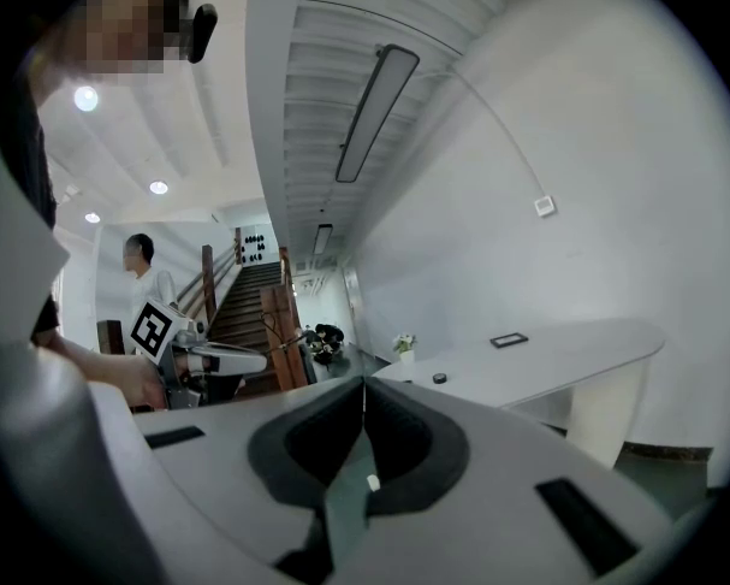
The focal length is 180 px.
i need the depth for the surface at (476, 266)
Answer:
111.6 centimetres
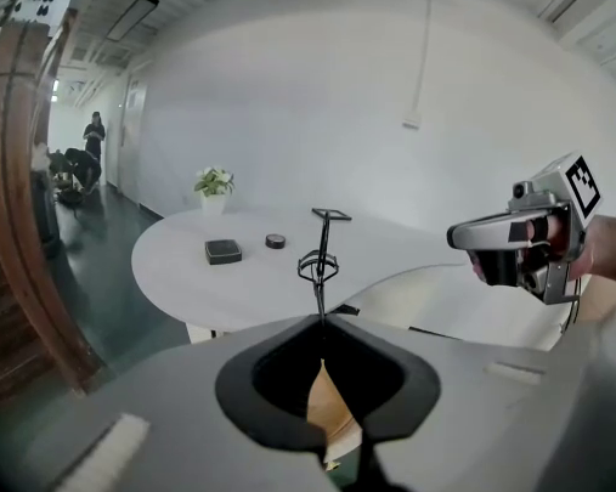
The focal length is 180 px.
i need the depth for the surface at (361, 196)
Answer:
102.3 centimetres
